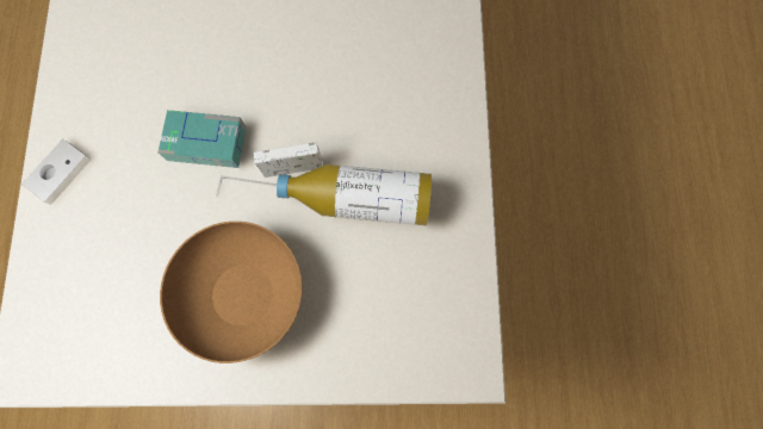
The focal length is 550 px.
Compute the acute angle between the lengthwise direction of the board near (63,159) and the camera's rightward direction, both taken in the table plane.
54 deg

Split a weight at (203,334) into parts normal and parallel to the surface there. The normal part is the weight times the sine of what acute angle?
48 deg

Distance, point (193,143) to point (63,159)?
17.9 cm

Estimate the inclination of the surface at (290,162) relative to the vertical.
2 deg

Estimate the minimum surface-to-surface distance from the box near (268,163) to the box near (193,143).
3.3 cm

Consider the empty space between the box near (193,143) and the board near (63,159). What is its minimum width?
10.3 cm

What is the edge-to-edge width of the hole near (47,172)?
2.1 cm

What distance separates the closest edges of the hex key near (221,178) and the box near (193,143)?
1.3 cm

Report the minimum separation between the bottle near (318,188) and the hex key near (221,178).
1.7 cm

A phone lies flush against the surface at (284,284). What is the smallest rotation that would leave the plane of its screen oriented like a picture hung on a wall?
54 deg

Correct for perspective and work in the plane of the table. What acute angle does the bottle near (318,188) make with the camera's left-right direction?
6 deg

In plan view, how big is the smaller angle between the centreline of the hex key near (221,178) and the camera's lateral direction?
9 deg

